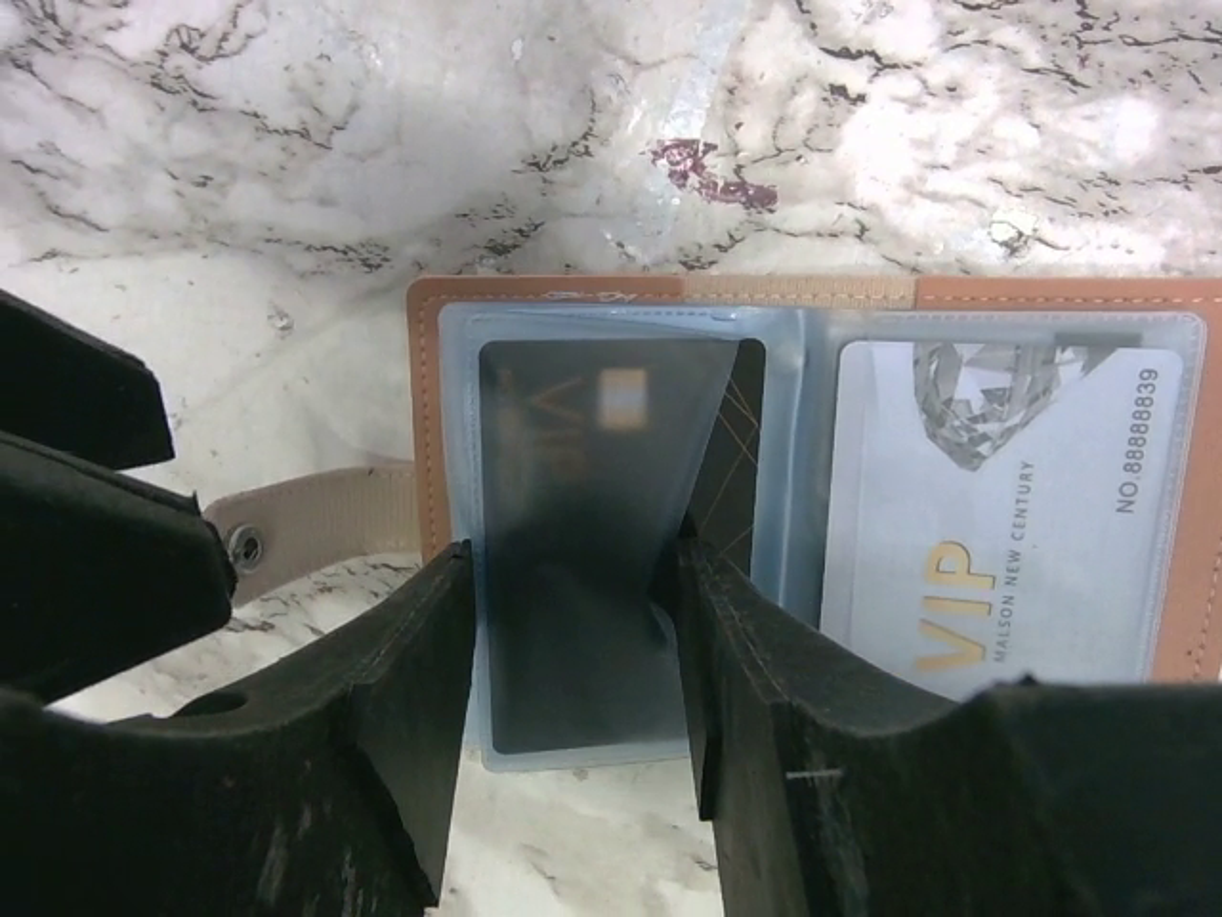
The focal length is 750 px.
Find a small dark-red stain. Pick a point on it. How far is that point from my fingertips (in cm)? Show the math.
Where the fingertips would meet: at (587, 562), depth ≈ 14.9 cm
Small dark-red stain: at (680, 157), depth ≈ 14.3 cm
Forward = object depth - fingertip depth = 14.3 - 14.9 = -0.6 cm
Right of the fingertips ≈ 1.8 cm
Down from the fingertips ≈ -7.8 cm
Straight-line distance = sqrt(forward^2 + right^2 + down^2) = sqrt((-0.6)^2 + 1.8^2 + (-7.8)^2) = 8.0 cm
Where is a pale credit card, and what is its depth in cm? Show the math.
Pixel: (999, 535)
Edge pixels: (831, 507), (1168, 531)
Size in pixels = sqrt((1168 - 831)^2 + (531 - 507)^2) = 338 px
Actual size ≈ 5.9 cm
Distance from the camera = focal length * actual size / size in pixels = 750 * 5.9 / 338 = 13.1 cm
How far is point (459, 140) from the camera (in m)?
0.153
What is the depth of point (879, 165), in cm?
13.6
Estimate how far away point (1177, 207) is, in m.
0.126
